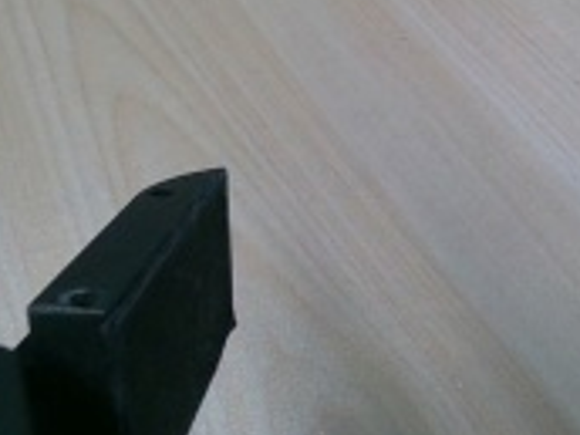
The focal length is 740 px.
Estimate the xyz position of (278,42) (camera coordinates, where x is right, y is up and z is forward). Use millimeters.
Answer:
(-2, 44, 183)

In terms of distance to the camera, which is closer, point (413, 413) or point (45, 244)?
point (413, 413)

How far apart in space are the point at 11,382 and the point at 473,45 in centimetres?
13.5

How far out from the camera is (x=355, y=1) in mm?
186

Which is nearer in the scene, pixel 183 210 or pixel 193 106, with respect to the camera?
pixel 183 210

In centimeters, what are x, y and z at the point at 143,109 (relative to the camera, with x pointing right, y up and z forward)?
(-3.4, 2.6, 18.0)

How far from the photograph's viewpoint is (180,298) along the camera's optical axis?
8.2cm

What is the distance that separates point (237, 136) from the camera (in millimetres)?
170

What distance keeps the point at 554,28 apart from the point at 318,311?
90mm

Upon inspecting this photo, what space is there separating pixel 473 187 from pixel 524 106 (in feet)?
0.081

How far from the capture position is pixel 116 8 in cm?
20.1

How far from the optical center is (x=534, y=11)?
0.566 feet

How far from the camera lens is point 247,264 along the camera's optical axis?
6.02 inches

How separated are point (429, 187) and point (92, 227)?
0.073 meters

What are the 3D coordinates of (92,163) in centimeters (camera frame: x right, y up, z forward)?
(-4.4, 1.3, 17.5)

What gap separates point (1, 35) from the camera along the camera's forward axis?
204mm

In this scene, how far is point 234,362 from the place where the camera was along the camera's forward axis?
0.143m

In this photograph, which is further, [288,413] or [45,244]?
[45,244]

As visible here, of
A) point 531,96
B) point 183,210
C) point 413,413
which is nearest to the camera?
point 183,210

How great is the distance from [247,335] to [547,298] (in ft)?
0.190

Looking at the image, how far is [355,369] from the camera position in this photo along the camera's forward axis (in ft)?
0.449

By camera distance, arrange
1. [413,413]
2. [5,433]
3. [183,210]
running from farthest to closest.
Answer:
[413,413] → [183,210] → [5,433]

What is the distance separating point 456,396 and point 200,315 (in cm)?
6.2
